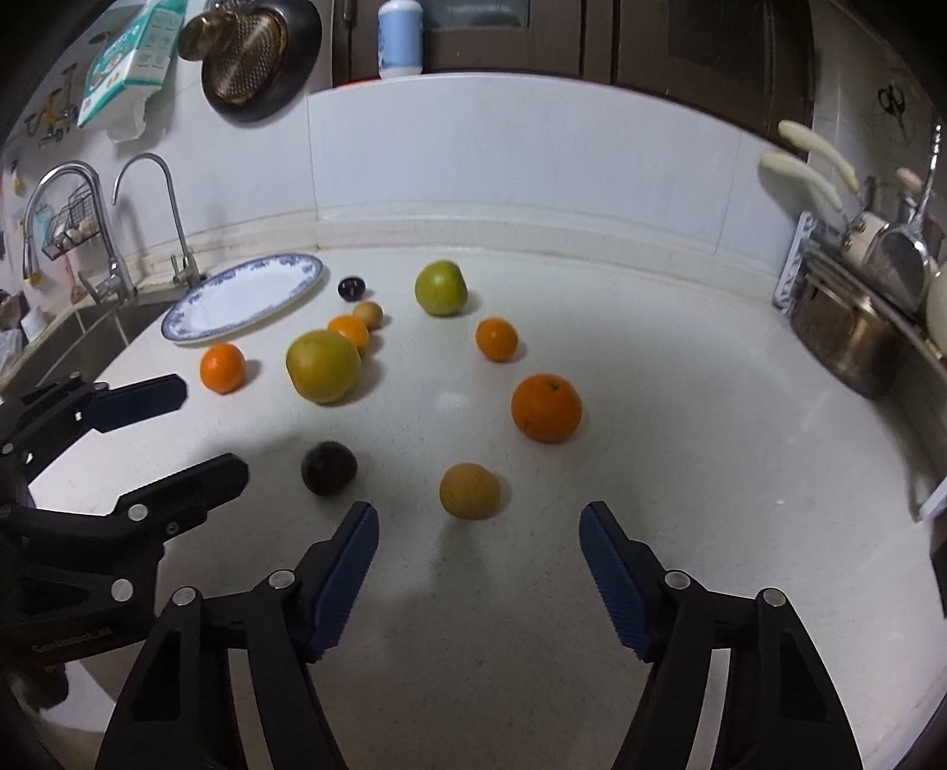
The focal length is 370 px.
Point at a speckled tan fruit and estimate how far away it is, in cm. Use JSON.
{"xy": [468, 487], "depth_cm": 16.9}
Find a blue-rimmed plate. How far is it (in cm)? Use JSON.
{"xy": [254, 289], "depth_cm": 38.2}
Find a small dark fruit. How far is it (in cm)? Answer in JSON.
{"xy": [330, 464], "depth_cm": 17.5}
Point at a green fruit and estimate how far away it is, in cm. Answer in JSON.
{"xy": [438, 287], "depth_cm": 29.7}
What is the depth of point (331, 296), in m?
0.36
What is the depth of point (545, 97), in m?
0.32
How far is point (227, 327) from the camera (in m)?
0.30
